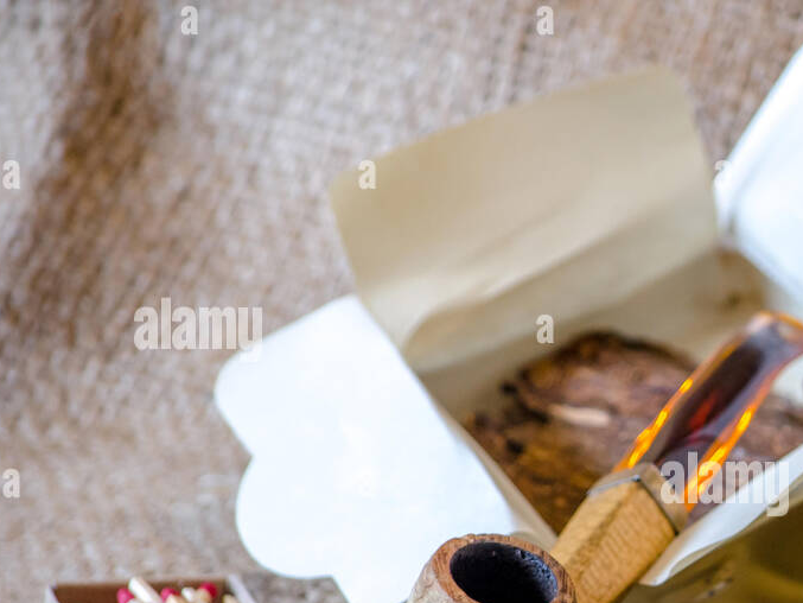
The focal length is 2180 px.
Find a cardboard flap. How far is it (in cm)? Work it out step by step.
Location: (526, 216)
Edges: (356, 281), (702, 148)
Size in the image = √((702 - 356)² + (281 - 148)²) = 371 px
Physical size ≈ 8.4 cm
Distance = focal length · physical size / size in the image = 2180 · 8.4 / 371 = 49.4 cm
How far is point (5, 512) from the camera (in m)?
0.50
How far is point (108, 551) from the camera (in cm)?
49.3
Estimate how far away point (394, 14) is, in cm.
55.8
